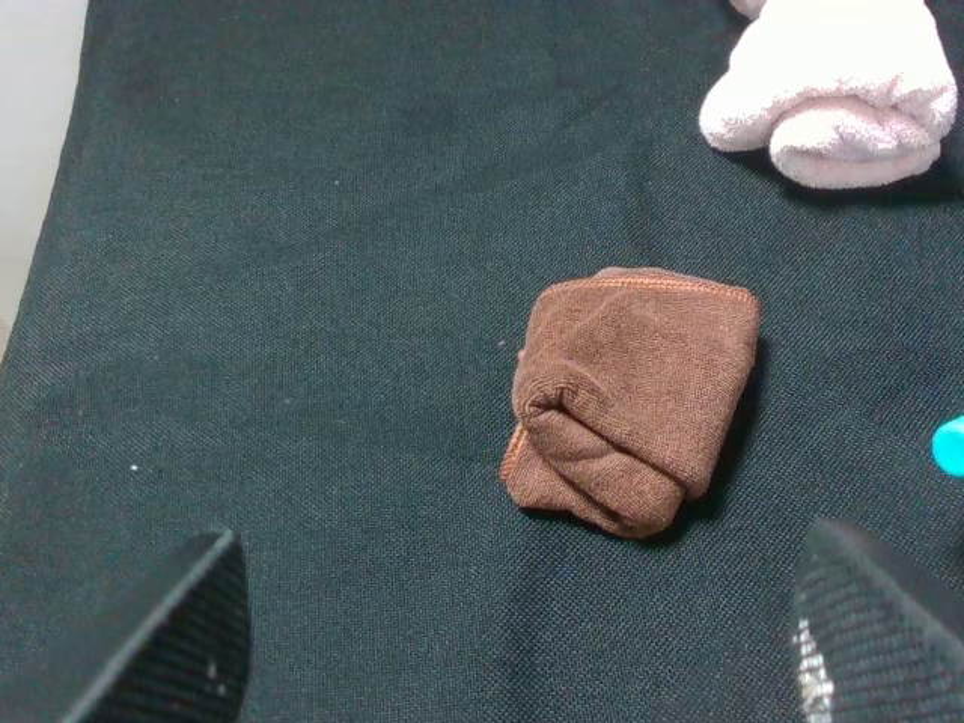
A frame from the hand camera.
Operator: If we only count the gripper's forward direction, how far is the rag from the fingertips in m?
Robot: 0.224 metres
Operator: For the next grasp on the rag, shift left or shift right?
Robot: Right
